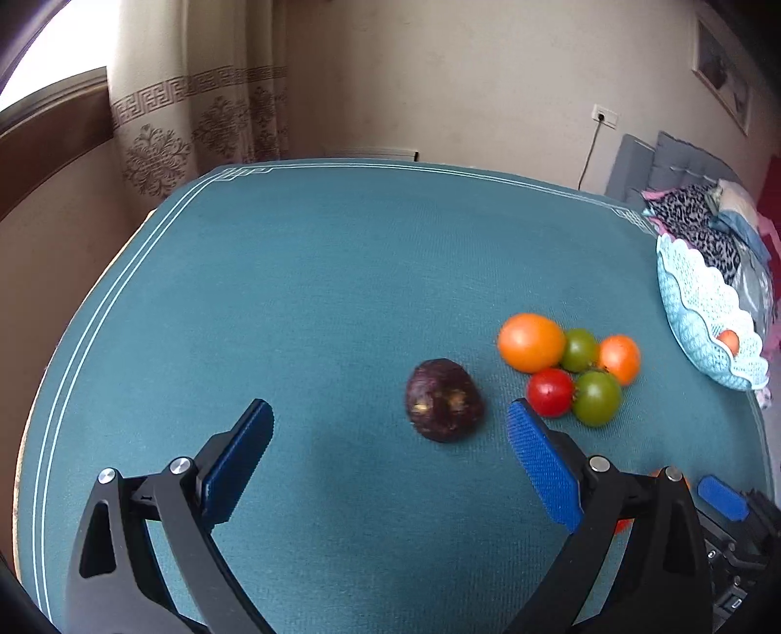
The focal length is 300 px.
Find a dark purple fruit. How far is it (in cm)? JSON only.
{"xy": [443, 400], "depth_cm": 13.1}
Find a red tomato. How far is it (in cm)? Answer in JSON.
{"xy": [550, 391], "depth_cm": 14.4}
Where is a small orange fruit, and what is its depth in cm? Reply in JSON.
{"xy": [620, 359], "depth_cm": 15.2}
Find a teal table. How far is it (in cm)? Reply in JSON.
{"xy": [342, 273], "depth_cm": 21.9}
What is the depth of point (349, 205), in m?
0.29
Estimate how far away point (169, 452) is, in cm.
11.9
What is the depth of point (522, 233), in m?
0.29
